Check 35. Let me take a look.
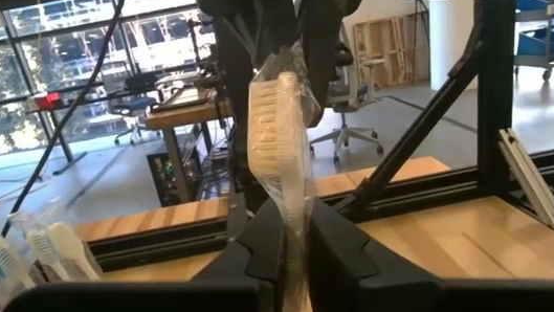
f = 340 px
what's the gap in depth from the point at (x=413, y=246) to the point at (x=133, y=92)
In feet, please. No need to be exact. 10
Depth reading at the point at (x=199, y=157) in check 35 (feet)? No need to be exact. 8
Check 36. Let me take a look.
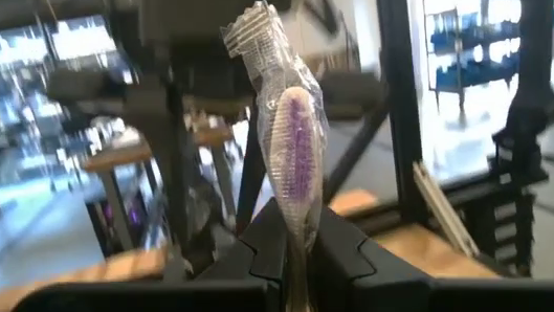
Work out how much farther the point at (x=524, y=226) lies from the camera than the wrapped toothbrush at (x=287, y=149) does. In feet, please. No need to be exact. 2
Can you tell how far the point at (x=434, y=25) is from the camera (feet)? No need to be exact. 13
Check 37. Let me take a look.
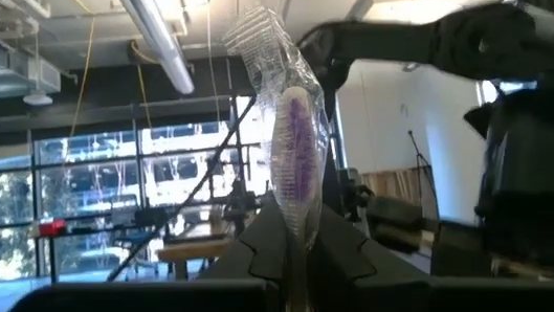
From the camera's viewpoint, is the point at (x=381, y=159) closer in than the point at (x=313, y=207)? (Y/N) N
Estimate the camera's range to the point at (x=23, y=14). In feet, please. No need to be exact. 10
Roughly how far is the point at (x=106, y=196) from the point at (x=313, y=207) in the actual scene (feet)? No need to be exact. 14
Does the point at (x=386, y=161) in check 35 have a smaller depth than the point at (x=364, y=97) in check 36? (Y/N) N
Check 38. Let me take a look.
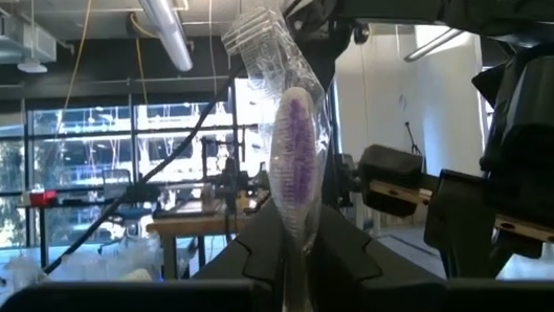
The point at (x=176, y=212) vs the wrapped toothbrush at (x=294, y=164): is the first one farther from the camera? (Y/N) Y
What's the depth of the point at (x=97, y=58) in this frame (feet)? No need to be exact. 13
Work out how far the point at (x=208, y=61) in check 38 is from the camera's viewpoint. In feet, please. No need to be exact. 13
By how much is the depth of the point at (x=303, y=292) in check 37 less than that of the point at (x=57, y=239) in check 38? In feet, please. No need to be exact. 12
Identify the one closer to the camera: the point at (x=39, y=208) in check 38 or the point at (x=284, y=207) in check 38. point at (x=284, y=207) in check 38
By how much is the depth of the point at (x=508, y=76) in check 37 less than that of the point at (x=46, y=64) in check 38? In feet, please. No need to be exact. 12
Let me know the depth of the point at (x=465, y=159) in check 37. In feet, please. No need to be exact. 12
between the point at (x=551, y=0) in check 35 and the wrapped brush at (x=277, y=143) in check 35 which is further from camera point at (x=551, y=0) in check 35
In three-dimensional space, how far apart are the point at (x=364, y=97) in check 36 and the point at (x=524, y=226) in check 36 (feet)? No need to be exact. 2
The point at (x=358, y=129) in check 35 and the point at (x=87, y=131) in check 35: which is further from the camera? point at (x=87, y=131) in check 35
